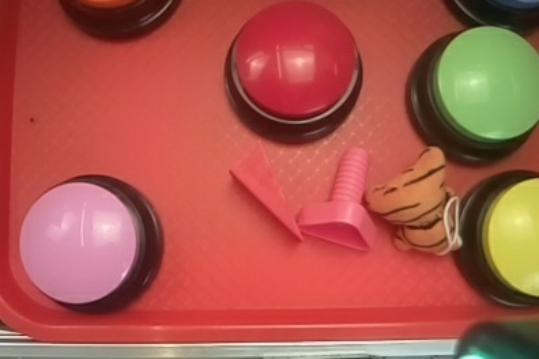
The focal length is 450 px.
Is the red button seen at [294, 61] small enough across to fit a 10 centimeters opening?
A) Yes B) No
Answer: A)
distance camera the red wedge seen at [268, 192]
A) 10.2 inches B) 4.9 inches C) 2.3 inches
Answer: A)
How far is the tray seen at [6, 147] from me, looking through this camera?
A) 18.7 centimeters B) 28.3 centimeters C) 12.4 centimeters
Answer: B)
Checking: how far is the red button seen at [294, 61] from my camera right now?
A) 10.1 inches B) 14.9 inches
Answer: A)
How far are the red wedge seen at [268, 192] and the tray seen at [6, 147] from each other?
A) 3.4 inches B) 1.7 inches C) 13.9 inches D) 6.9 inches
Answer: D)
